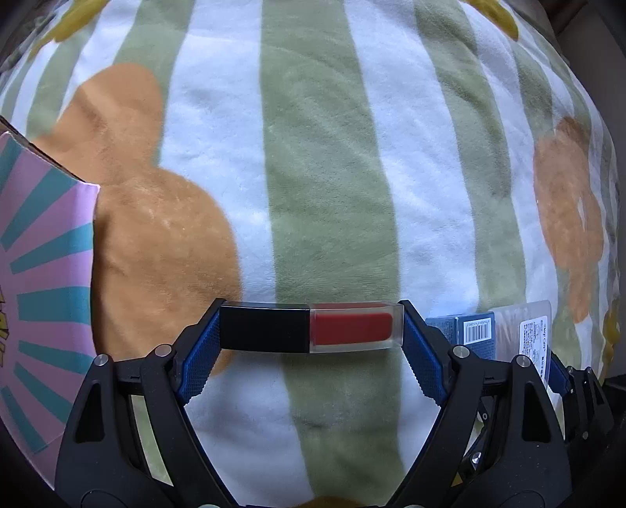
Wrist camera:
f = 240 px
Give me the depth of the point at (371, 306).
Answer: 10.0 centimetres.
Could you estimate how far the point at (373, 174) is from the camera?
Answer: 12.7 centimetres.
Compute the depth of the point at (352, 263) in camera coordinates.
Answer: 12.1 centimetres.
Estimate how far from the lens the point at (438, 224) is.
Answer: 13.2 centimetres.
